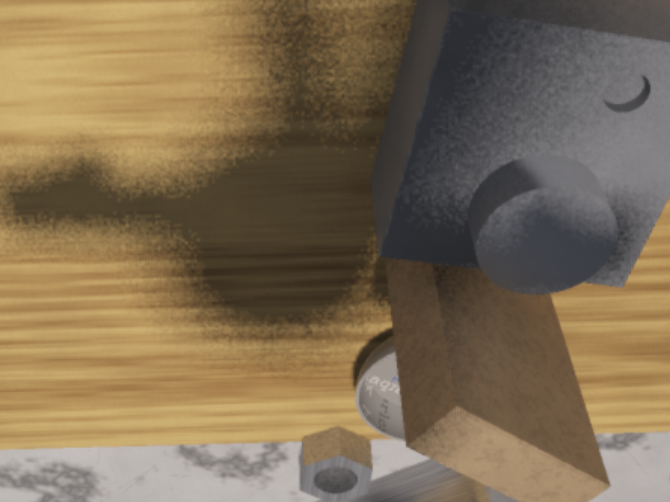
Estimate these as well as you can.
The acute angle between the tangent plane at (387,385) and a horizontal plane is 0 deg.
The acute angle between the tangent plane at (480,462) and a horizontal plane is 0 deg.
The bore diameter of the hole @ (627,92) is 1.1 centimeters.
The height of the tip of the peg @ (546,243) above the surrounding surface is 1.3 centimeters.
